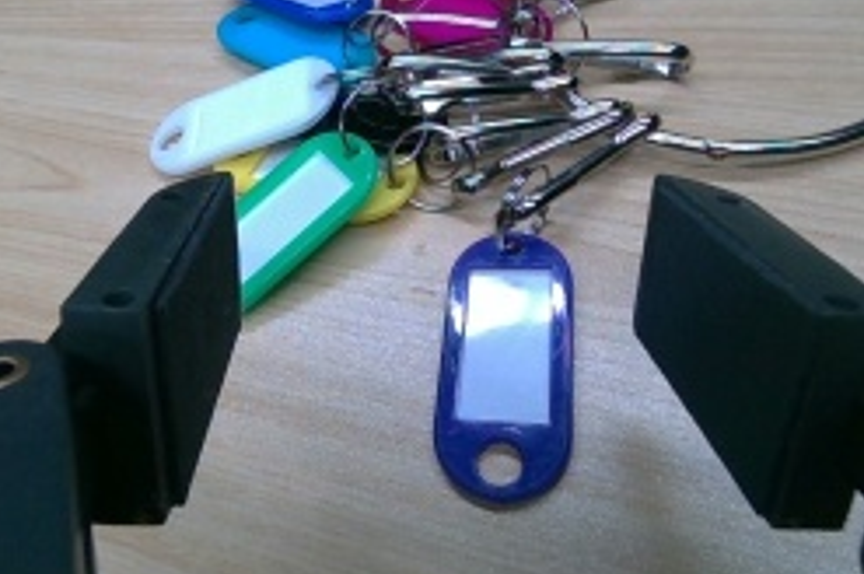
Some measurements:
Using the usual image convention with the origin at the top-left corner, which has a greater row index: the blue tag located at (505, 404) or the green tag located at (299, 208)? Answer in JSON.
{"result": "the blue tag"}
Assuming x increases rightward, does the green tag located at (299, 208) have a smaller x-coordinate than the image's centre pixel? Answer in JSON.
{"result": "yes"}
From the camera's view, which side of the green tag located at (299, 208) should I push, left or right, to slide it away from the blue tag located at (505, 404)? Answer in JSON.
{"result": "right"}
